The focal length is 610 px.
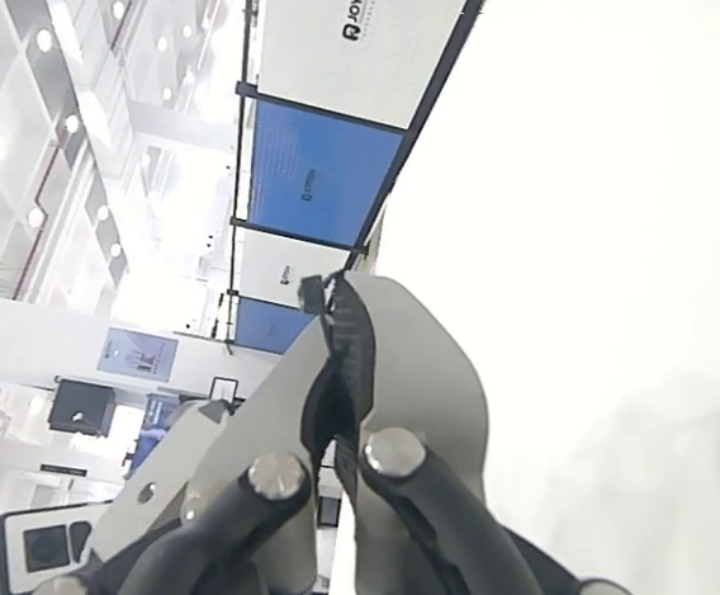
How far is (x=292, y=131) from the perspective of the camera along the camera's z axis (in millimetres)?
3352

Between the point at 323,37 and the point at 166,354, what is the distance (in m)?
3.83

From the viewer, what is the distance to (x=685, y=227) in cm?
18.6

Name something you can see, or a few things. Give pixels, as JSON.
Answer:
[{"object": "zip tie", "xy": [315, 291]}]

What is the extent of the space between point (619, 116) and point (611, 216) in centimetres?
4.4

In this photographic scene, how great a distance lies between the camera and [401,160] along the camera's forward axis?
344.8 cm

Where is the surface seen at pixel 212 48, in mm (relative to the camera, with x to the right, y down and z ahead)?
(-1885, -3210, 7583)

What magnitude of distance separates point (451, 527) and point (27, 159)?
823.8cm

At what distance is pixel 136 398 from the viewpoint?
18.473ft

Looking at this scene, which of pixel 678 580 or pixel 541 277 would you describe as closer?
pixel 678 580

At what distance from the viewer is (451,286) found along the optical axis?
40.2 cm

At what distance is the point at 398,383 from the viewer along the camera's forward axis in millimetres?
103

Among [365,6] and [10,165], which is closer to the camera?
[365,6]

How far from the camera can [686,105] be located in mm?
199

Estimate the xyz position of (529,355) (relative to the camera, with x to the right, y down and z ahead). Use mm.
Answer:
(81, 28, 269)

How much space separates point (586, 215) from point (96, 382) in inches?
237.33

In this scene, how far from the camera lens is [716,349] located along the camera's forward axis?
16.2 centimetres

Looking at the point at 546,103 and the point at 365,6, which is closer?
the point at 546,103
